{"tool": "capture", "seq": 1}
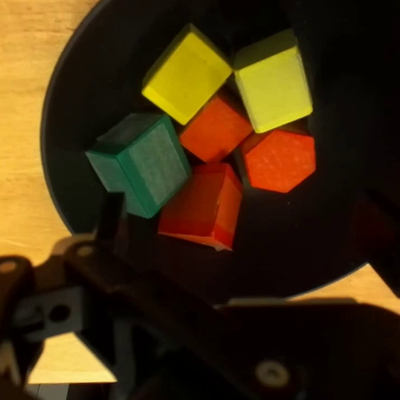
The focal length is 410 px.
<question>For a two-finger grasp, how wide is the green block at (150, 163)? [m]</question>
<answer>Approx. 0.044 m</answer>
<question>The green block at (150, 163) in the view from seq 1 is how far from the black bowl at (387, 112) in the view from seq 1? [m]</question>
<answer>Approx. 0.114 m</answer>
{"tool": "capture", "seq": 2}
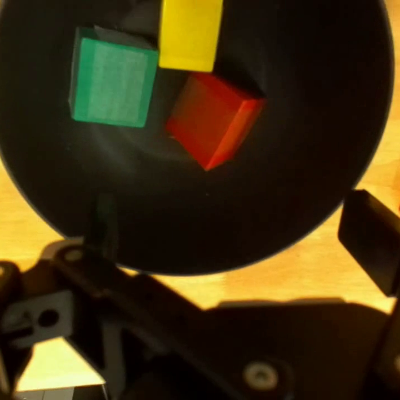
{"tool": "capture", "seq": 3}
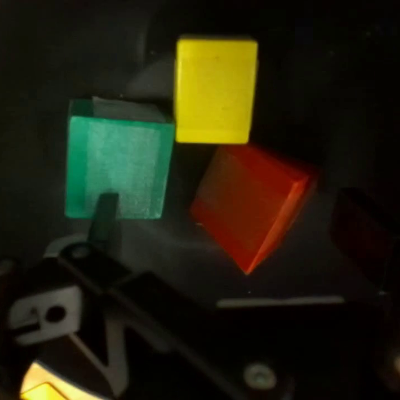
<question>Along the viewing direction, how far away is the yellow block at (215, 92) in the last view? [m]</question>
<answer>Approx. 0.141 m</answer>
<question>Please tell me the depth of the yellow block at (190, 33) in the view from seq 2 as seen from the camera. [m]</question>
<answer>Approx. 0.188 m</answer>
